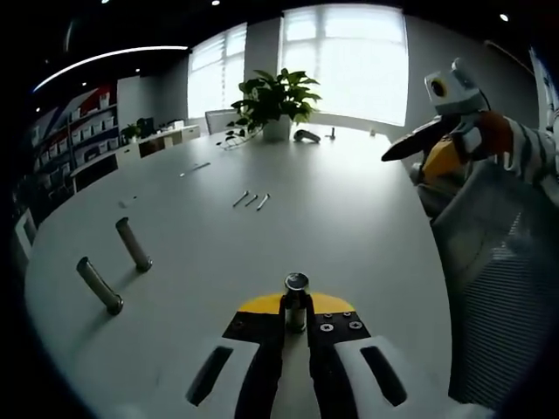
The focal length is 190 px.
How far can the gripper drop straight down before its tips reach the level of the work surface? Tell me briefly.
I'd estimate 0.037 metres.
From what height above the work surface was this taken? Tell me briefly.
The camera is at 0.148 metres.
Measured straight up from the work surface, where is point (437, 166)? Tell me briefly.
It's 0.121 metres up.
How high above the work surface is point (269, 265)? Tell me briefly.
It's 0.000 metres up.
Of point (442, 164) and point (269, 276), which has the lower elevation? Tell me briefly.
It's point (269, 276).
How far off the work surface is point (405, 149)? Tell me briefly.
Its height is 0.114 metres.
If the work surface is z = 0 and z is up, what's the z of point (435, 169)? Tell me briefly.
It's 0.118 metres up.
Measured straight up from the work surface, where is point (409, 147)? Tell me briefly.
It's 0.119 metres up.
